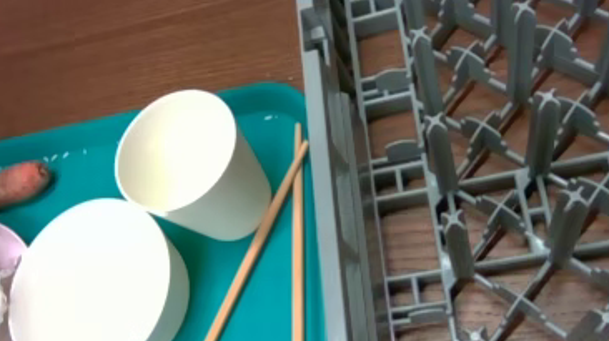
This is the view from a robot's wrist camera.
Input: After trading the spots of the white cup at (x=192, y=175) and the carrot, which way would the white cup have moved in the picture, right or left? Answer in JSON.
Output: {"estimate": "left"}
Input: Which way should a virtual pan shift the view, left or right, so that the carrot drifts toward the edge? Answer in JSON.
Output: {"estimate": "right"}
